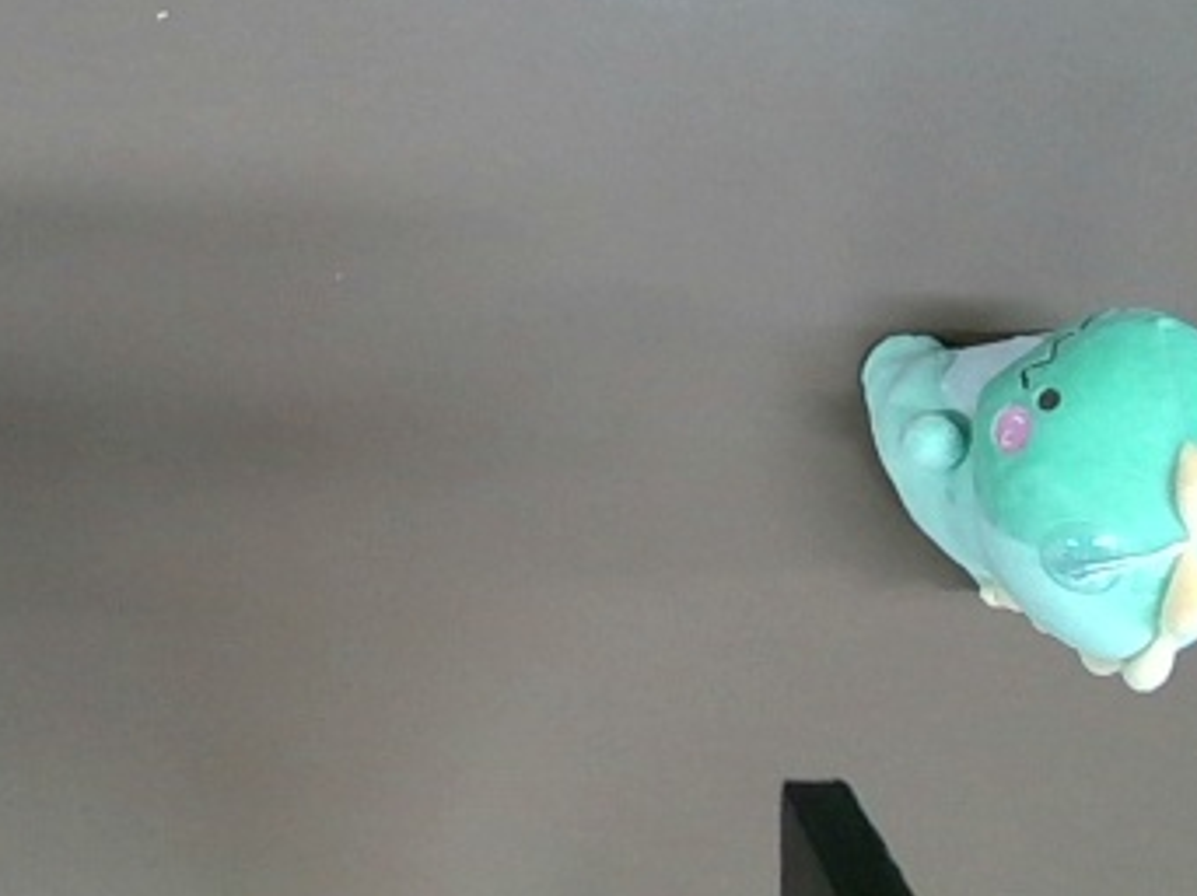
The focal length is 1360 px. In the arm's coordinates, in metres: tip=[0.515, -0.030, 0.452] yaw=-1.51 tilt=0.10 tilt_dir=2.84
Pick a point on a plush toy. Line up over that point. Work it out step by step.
Plush toy: pixel (1090, 467)
Where the gripper would land: (474, 243)
Gap right in the image: about 0.210 m
Gap up in the image: about -0.052 m
Image right, in the arm's axes = (cos(yaw), sin(yaw)) = (cos(-1.51), sin(-1.51)) = (0.061, -0.998)
Image up, in the arm's axes = (-sin(yaw), cos(yaw)) = (0.998, 0.061)
Move = gap right * image right + gap up * image up = 0.210 * (0.061, -0.998) + (-0.052) * (0.998, 0.061) = (-0.039, -0.213) m
Goal = tip + move = (0.515, -0.030) + (-0.039, -0.213) = (0.476, -0.243) m
Distance to move = sqrt((-0.039)^2 + (-0.213)^2) = 0.217 m
Lined up before the move (within 0.02 m)? 0.217 >= 0.02, so no
